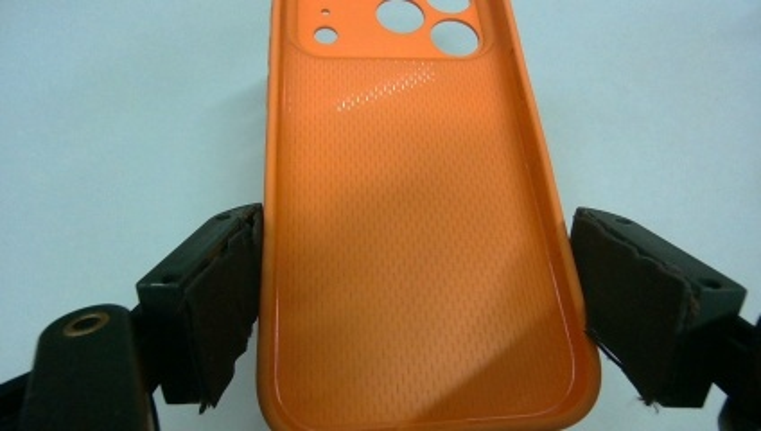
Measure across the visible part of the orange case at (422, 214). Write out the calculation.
Physical size: about 6.9 cm
Edges: (266, 214), (560, 214)
Size in pixels = 560 - 266 = 294 px
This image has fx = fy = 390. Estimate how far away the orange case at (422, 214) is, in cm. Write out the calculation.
Depth = focal length * physical size / size in pixels = 390 * 6.9 / 294 = 9.2 cm
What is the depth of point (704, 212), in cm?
15.9
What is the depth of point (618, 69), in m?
0.193
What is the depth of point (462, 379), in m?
0.084
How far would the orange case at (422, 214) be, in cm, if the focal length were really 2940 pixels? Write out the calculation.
Depth = focal length * physical size / size in pixels = 2940 * 6.9 / 294 = 69.0 cm
